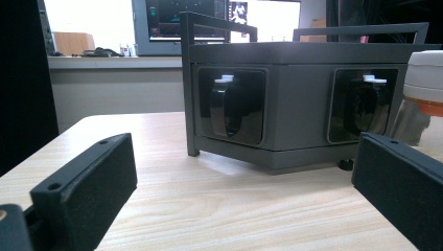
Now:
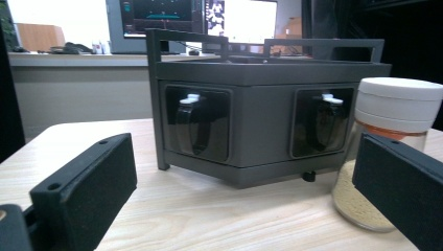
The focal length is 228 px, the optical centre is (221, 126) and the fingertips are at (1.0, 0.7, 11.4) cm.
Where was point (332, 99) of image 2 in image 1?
[374, 79]
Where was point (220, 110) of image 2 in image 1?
[255, 90]
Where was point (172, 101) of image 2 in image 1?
[205, 85]
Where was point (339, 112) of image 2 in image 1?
[382, 93]
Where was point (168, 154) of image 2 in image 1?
[199, 139]
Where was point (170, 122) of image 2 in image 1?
[202, 106]
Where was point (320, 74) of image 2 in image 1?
[361, 53]
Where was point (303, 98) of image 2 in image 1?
[341, 80]
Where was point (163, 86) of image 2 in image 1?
[196, 69]
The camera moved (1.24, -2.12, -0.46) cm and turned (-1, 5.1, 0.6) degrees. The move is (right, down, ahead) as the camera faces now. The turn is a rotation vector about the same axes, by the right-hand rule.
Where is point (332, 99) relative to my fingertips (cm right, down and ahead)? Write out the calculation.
Match in image 1: (374, 79)
Lens distortion: small
Corrected for the turn = (374, 79) rotated by (1, -5.1, -0.6) degrees = (346, 76)
Parallax in y = 76 - 99 = -23 px
Pixels from centre = 76 - 126 = -50 px
Depth = (focal length * move down - pixels from centre * move ahead) / parallax = (228 * (-2.12) - (-50) * (-0.46)) / (-23) = (-483.36 - 23) / (-23) = -506.36 / (-23) = 22.0 cm
Right of the camera = (x - centre x) * depth / focal length = (332 - 221) * 22.0 / 228 = 10.7 cm
Down from the camera = (y - centre y) * depth / focal length = (99 - 126) * 22.0 / 228 = -2.6 cm
Offset = (right, down, depth) - fingertips = (10.7, -2.6, 22.0) - (1.0, 0.7, 11.4) = (9.7, -3.3, 10.6) cm
Is that point where the fingertips would close? no
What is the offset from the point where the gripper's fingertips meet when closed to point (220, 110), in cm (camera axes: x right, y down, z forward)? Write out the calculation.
Match in image 1: (255, 90)
Lens distortion: small
Corrected for the turn = (255, 90) rotated by (1, -5.1, -0.6) degrees = (234, 86)
Parallax in y = 86 - 110 = -24 px
Pixels from centre = 86 - 126 = -40 px
Depth = (focal length * move down - pixels from centre * move ahead) / parallax = (228 * (-2.12) - (-40) * (-0.46)) / (-24) = (-483.36 - 18.4) / (-24) = -501.76 / (-24) = 20.9 cm
Right of the camera = (x - centre x) * depth / focal length = (220 - 221) * 20.9 / 228 = -0.1 cm
Down from the camera = (y - centre y) * depth / focal length = (110 - 126) * 20.9 / 228 = -1.5 cm
Offset = (right, down, depth) - fingertips = (-0.1, -1.5, 20.9) - (1.0, 0.7, 11.4) = (-1.1, -2.2, 9.5) cm
Is that point where the fingertips would close? no
